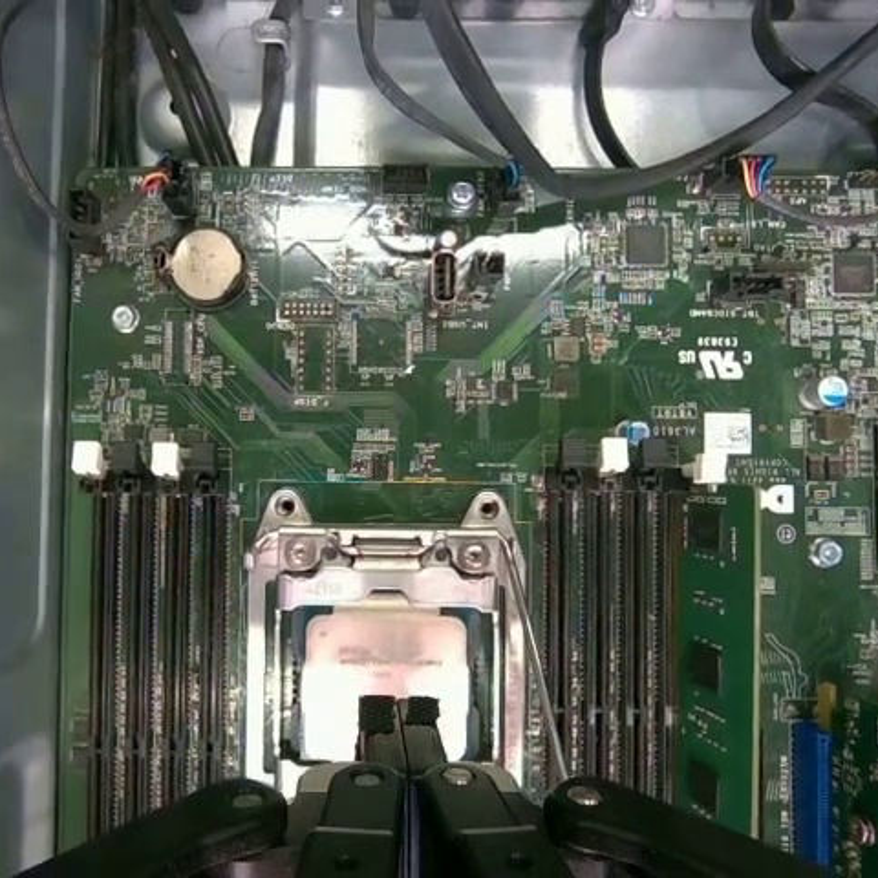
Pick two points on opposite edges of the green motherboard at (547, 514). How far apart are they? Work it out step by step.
Actual size ≈ 22.4 cm
Edges: (67, 503), (877, 522)
Size in the image = √((877 − 67)² + (522 − 503)²) = 810 px
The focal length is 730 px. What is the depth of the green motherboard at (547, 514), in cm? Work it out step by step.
Distance = focal length × actual size / size in the image = 730 × 22.4 / 810 = 20.2 cm
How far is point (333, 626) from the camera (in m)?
0.192
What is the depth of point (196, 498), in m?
0.199
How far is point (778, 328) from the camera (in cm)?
20.1
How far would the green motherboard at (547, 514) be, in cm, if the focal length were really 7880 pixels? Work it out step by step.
Distance = focal length × actual size / size in the image = 7880 × 22.4 / 810 = 217.9 cm
